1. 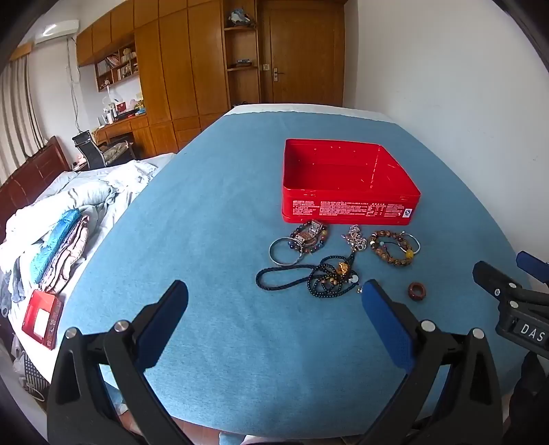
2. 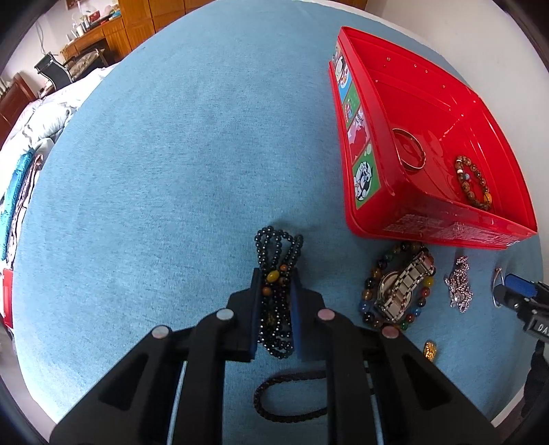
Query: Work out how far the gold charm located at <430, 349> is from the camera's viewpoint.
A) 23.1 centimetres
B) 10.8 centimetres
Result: B
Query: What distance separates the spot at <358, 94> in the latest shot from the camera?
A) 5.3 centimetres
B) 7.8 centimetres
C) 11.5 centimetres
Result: C
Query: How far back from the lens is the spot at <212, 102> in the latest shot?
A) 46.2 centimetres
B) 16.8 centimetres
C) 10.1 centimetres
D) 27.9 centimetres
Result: B
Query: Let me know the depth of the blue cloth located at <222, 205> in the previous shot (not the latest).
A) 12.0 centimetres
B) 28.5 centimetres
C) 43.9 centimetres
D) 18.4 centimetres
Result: C
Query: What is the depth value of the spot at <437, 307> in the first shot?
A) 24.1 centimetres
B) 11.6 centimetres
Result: A
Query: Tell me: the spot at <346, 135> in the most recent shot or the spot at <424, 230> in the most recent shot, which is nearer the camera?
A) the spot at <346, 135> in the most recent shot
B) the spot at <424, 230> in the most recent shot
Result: B
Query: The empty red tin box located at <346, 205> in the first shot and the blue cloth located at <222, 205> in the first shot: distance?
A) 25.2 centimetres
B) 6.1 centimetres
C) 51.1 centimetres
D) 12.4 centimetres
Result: A
